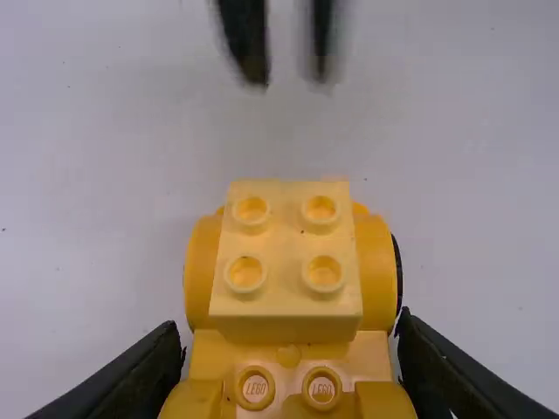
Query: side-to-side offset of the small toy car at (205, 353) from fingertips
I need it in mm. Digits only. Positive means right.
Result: -20
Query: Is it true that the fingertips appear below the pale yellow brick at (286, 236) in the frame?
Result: yes
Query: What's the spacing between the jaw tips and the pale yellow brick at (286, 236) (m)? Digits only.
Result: 0.033
